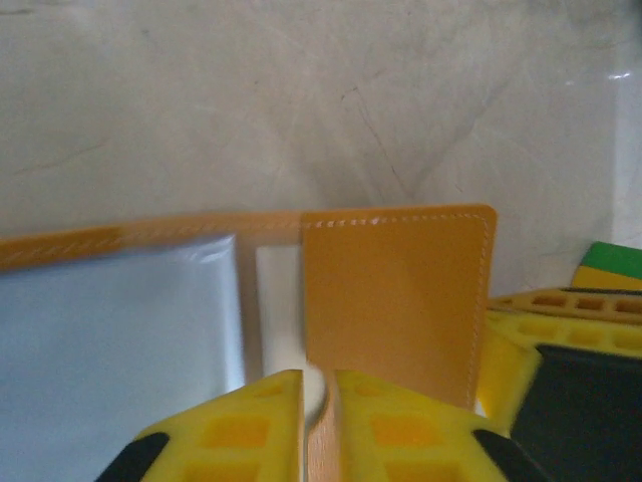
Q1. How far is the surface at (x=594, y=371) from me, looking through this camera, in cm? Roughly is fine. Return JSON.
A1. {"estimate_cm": 10}

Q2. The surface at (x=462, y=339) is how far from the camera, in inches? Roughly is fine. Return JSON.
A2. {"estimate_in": 5}

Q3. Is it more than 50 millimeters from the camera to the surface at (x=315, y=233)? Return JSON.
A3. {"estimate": true}

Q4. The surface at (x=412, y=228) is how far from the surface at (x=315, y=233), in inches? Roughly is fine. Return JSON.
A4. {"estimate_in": 1}

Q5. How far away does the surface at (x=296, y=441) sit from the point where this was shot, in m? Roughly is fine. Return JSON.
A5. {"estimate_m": 0.06}

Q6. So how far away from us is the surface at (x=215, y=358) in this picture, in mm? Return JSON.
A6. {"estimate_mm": 100}

